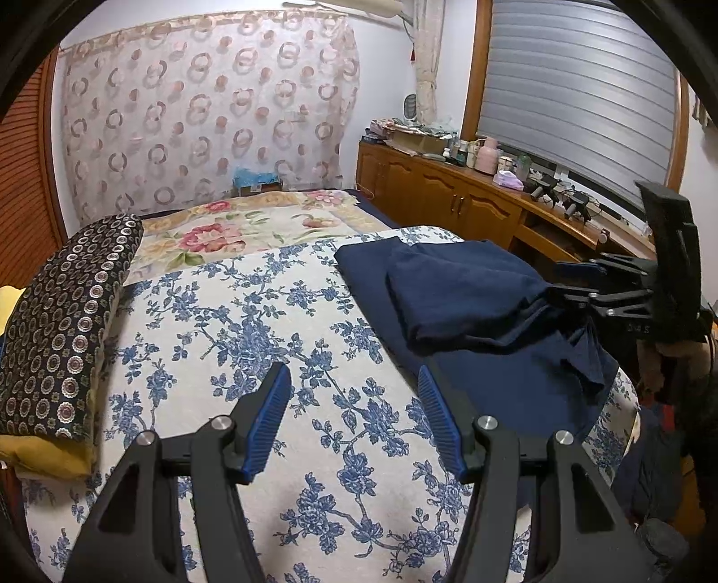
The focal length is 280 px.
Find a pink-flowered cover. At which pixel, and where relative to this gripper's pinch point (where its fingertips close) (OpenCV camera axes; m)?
(234, 229), offset (-0.494, -0.314, 0.882)

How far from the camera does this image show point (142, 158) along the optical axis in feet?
4.098

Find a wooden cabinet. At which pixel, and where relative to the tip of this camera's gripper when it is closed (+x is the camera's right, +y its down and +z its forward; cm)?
(453,197), offset (54.1, -59.5, 127.0)

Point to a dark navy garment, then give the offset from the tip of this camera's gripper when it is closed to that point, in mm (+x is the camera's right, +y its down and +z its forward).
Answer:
[467,305], offset (102, -28, 109)

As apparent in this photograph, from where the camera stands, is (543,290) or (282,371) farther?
(543,290)

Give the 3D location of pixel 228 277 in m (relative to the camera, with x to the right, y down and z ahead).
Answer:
(-0.155, -0.026, 0.309)

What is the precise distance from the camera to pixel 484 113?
1444mm

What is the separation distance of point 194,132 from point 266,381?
200.8 centimetres

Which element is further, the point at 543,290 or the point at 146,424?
the point at 543,290

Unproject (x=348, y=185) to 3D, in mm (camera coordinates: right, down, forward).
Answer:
(-70, -958, 2212)

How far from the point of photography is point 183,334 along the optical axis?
0.231m

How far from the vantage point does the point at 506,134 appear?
54.28 inches

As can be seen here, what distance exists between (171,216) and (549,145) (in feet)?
6.886

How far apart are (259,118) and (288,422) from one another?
2021mm

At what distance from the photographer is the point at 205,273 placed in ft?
1.013

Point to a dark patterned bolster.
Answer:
(67, 314)

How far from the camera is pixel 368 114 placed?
6.211 feet

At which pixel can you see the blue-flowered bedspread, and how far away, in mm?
[251, 341], 238 mm

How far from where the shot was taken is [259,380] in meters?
0.207

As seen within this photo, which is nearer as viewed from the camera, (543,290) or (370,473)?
(370,473)

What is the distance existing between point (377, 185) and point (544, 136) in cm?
129.9

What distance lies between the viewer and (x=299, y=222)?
43.59 inches
